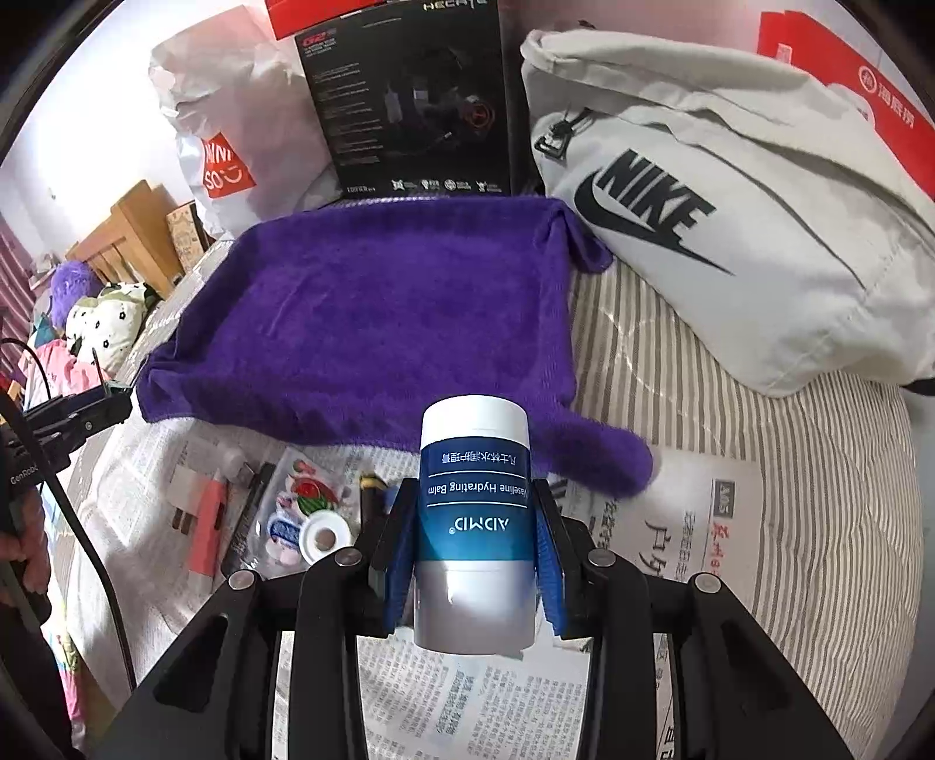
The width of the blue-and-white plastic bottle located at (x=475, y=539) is 33 mm.
